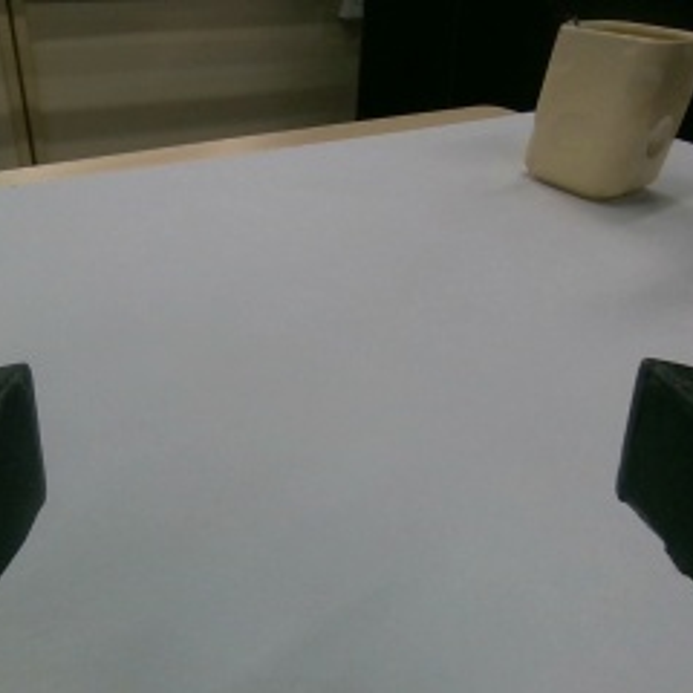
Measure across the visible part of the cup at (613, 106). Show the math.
Real span ≈ 9.6 cm
Edges: (542, 86), (676, 124)
Apparent span = √((676 - 542)² + (124 - 86)²) = 139 px
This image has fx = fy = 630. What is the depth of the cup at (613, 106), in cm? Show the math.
Distance from the camera = focal length · real span / apparent span = 630 · 9.6 / 139 = 43.5 cm
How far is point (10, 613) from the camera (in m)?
0.173
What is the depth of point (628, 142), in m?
0.431
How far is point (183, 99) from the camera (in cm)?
165.1
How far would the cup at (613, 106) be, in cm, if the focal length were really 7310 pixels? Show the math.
Distance from the camera = focal length · real span / apparent span = 7310 · 9.6 / 139 = 504.9 cm
